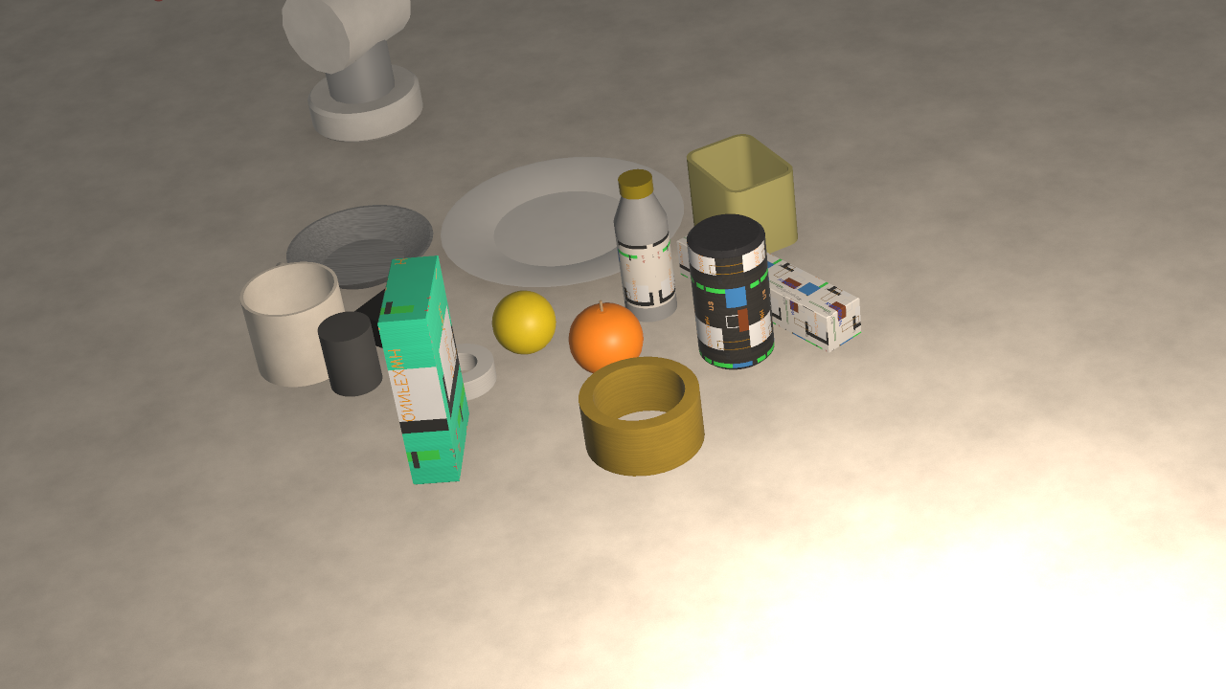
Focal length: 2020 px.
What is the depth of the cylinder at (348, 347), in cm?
177.7
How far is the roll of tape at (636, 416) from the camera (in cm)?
163.3
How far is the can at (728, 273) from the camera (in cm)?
173.3
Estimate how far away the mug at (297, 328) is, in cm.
192.2
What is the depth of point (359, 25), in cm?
208.8
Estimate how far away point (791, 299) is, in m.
1.755
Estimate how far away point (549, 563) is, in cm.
156.5
